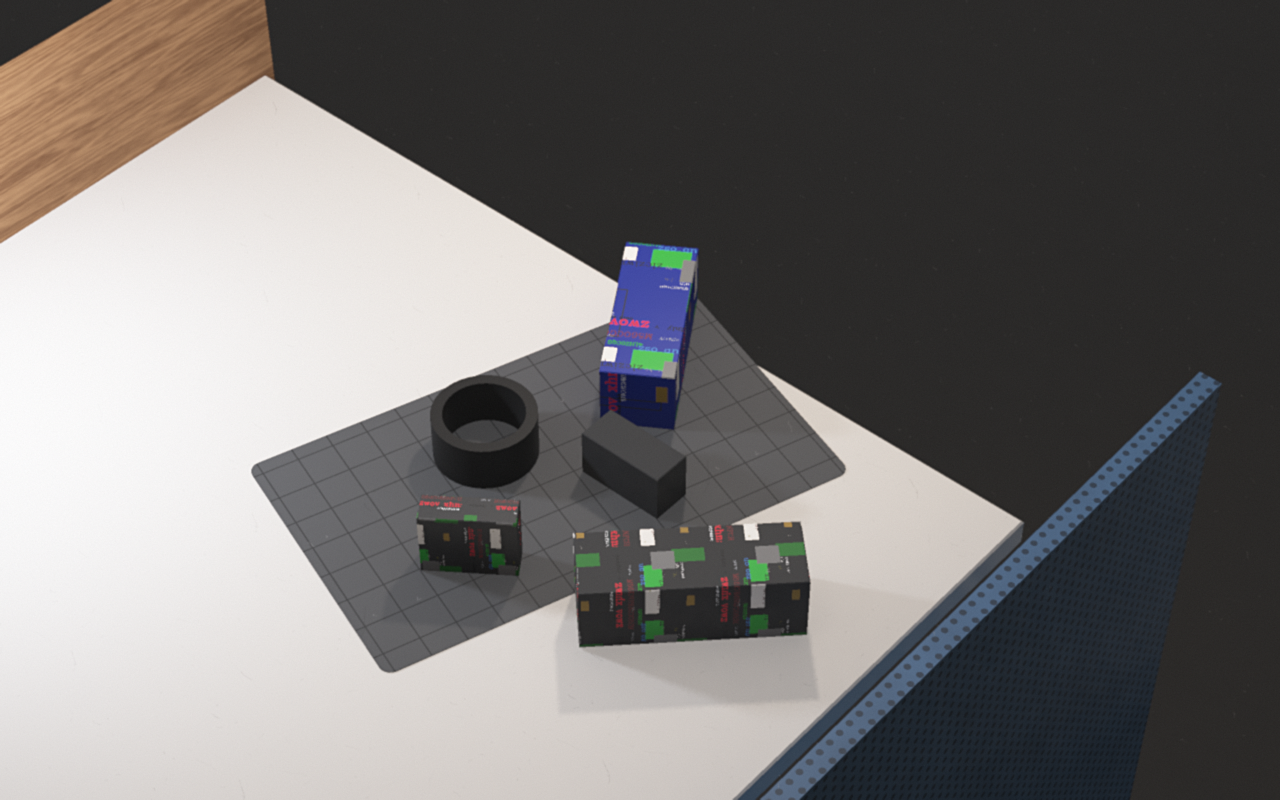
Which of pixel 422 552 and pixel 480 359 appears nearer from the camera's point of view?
pixel 422 552

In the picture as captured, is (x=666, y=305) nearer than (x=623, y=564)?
No

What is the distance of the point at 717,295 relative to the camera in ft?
11.824

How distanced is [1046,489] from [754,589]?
1.244m

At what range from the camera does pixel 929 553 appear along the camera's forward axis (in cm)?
229.1

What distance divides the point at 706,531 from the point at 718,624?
7.9 cm

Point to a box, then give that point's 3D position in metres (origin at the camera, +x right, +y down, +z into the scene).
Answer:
[649,334], at (0.009, -0.060, 2.390)

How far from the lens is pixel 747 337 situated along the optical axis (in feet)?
11.628

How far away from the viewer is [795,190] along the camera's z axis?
3.762 m

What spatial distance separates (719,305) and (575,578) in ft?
4.637

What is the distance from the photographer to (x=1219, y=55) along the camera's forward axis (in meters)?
3.987

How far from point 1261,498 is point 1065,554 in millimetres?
1440

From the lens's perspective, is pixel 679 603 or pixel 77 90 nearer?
pixel 679 603

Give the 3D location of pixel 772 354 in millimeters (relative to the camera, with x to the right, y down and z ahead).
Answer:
(179, -61, 3521)

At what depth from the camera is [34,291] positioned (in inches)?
99.70

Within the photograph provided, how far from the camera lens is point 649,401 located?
7.791ft

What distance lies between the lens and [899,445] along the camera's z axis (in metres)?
3.400

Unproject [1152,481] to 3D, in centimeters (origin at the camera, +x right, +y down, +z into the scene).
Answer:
(40.3, 6.4, 205.2)
